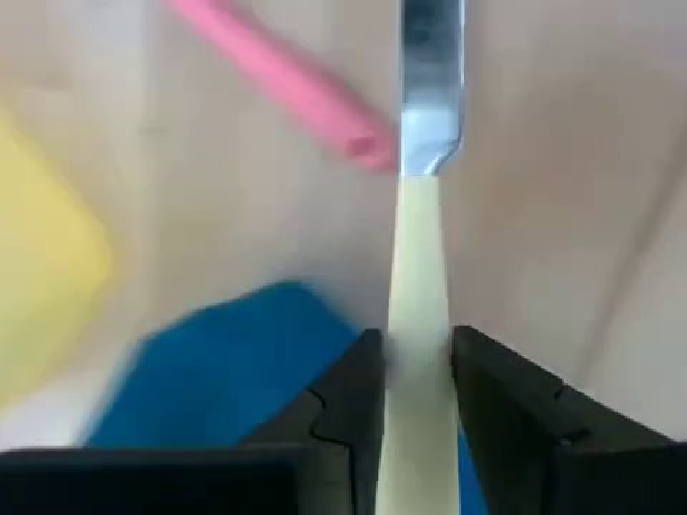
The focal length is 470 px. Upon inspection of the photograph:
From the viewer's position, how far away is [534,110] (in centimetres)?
14.2

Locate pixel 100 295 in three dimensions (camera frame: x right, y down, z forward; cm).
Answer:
(-13.4, 2.1, 26.4)

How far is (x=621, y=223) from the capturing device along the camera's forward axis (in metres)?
0.143

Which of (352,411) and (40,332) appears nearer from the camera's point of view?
(352,411)

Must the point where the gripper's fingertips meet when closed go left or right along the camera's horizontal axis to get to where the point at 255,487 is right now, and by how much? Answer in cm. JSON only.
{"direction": "left", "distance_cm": 2.3}

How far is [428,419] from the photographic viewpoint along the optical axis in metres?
0.094

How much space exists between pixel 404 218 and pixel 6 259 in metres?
0.283

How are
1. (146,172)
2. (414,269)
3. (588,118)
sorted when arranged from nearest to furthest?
(414,269)
(588,118)
(146,172)

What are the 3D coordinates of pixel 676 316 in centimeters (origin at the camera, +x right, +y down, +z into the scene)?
(11.0, 2.0, 14.6)

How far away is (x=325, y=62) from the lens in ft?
0.539

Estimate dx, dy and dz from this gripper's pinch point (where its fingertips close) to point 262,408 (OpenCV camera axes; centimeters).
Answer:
(-4.3, 2.9, 4.4)

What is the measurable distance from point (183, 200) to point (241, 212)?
0.101 feet

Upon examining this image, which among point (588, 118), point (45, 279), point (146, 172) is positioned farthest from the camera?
point (45, 279)

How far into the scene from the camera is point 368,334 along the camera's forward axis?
0.329 feet

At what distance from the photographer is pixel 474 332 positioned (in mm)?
99

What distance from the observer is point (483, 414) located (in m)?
0.082

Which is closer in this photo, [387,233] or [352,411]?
[352,411]

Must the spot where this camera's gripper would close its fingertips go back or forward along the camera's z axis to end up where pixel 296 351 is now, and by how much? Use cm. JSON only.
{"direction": "forward", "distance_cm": 5.7}

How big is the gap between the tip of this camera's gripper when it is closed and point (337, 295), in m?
0.092

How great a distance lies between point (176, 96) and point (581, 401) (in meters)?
0.187

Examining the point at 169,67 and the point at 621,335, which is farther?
the point at 169,67

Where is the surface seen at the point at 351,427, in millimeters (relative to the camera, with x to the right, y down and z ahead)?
(1, 23, 62)

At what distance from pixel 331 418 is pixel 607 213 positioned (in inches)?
4.84

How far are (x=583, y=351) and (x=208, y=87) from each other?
0.576 ft

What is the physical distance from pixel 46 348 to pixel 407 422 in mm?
269

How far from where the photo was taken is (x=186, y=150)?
0.667 feet

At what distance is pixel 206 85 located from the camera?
0.188 meters
